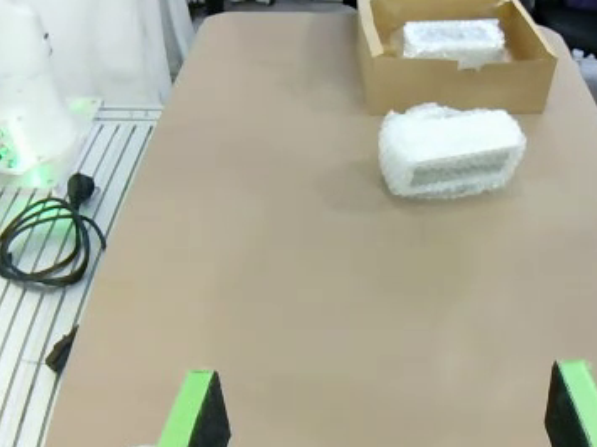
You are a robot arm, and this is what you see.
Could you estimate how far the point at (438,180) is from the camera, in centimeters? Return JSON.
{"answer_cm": 62.4}

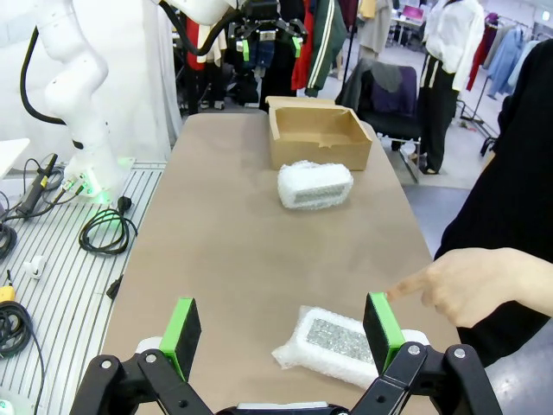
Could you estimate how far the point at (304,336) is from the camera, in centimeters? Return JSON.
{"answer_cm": 40.7}

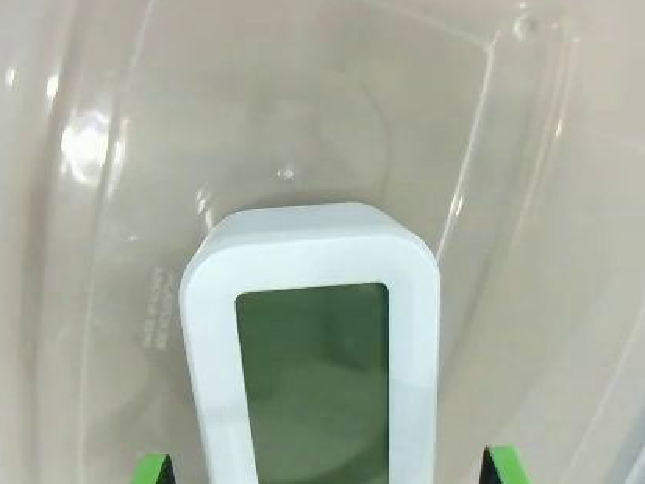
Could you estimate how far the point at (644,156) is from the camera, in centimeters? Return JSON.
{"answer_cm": 19.5}

